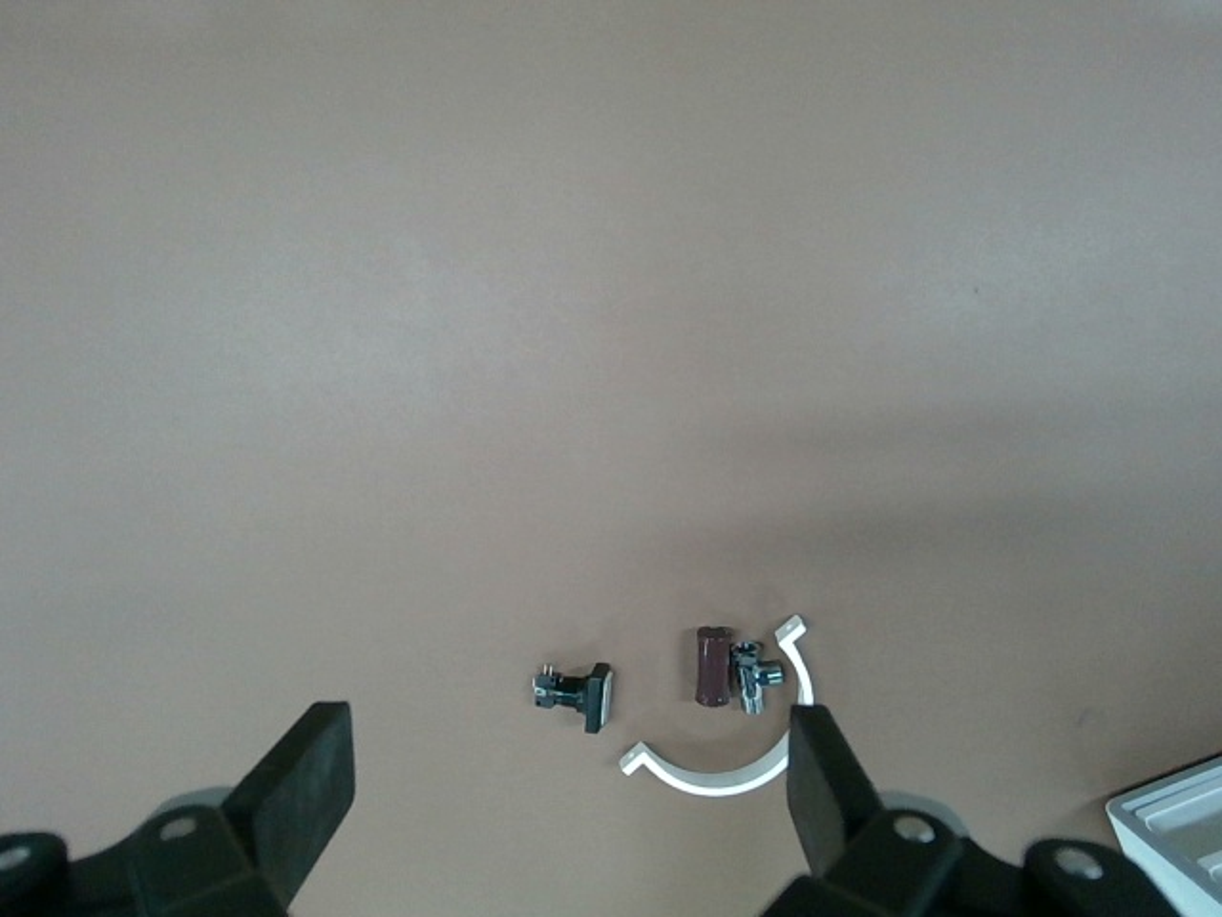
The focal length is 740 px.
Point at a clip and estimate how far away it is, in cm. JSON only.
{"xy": [575, 690], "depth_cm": 62.6}
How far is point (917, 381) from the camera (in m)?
0.608
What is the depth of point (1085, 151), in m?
0.584
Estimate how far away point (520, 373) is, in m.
0.610
